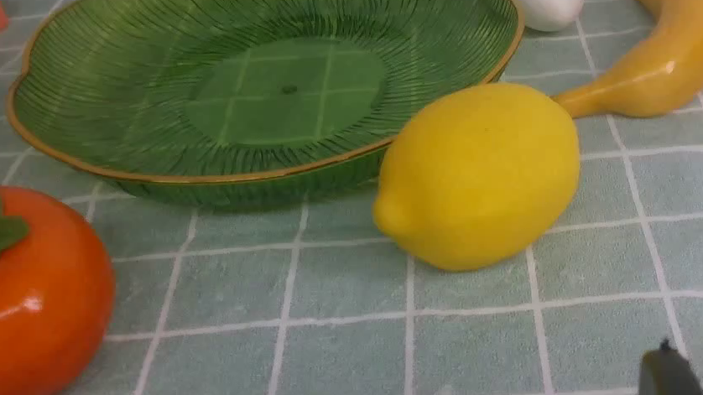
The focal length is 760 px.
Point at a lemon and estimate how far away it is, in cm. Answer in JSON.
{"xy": [481, 163], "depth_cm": 25.9}
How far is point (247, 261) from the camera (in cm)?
31.4
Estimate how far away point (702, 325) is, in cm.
27.1
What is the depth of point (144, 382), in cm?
27.4
